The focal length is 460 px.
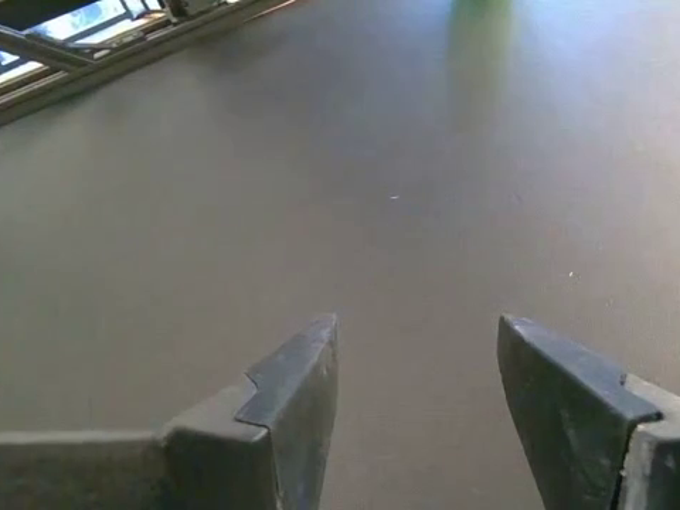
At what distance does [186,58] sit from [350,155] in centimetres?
31.1

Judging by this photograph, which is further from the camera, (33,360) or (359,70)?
(359,70)

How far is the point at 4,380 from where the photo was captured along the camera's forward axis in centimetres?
25.9

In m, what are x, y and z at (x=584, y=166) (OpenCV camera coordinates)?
(0.134, -0.049, 0.239)

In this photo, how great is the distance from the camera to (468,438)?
0.543 feet

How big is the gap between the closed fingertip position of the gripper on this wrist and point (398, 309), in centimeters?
10.6

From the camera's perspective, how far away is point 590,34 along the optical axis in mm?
327

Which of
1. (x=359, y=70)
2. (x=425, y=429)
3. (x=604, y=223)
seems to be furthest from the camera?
(x=359, y=70)

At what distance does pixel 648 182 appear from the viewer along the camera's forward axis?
21.9 centimetres

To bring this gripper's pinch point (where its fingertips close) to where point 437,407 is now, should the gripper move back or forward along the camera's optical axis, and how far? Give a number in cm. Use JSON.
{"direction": "forward", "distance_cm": 7.0}

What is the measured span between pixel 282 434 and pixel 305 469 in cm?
1.7

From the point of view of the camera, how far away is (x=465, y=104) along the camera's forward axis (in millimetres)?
310

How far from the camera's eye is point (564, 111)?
0.904 ft

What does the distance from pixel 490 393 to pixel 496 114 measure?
19.4 centimetres

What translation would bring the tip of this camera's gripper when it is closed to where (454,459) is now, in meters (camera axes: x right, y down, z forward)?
(0.019, 0.055, 0.055)

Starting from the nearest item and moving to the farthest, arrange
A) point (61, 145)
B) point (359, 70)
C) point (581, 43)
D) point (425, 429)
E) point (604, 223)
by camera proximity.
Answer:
1. point (425, 429)
2. point (604, 223)
3. point (581, 43)
4. point (359, 70)
5. point (61, 145)

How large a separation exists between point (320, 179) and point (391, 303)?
0.114 m

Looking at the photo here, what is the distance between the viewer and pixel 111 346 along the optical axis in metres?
0.252

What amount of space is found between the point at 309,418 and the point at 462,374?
0.122 metres

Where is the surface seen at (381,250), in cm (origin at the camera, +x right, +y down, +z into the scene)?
(2.3, -0.3, 24.1)

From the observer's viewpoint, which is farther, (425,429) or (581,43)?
(581,43)

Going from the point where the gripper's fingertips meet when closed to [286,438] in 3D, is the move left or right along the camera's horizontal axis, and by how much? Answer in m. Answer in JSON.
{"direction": "left", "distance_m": 0.029}

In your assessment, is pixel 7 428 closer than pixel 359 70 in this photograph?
Yes

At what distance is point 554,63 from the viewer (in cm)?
31.4

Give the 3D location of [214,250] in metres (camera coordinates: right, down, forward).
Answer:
(-0.073, -0.003, 0.281)

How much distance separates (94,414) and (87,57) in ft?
1.431

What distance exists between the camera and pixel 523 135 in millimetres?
271
